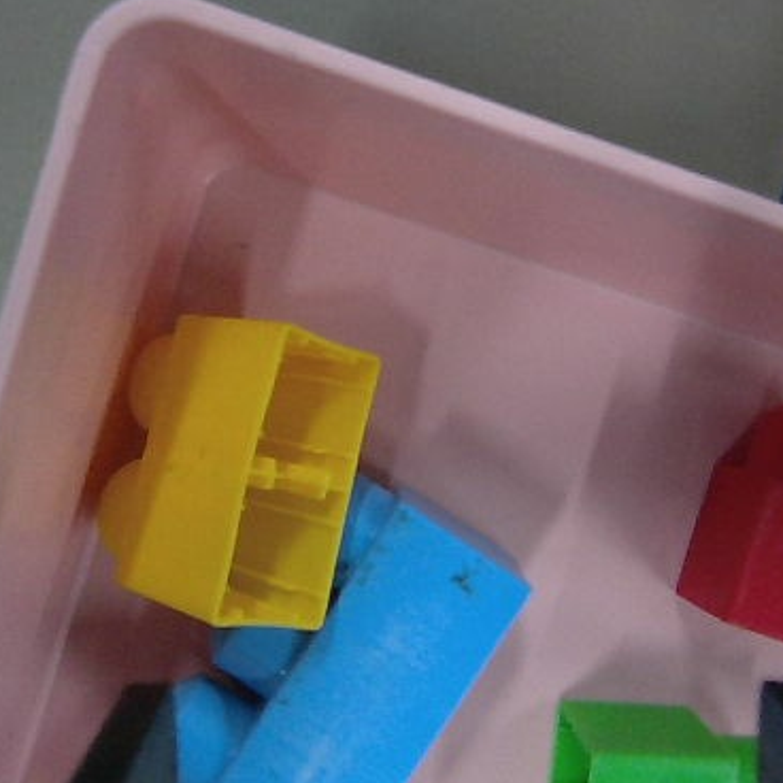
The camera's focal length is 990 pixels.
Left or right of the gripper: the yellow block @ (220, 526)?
left

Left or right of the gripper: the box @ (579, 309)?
right

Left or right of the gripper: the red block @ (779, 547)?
right

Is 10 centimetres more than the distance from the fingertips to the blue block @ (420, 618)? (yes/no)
yes

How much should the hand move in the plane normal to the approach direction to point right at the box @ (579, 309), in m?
0.035 metres to the right and 0.054 metres up

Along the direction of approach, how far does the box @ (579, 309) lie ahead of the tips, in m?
0.114 metres

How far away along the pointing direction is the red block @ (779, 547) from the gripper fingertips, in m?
0.086 metres

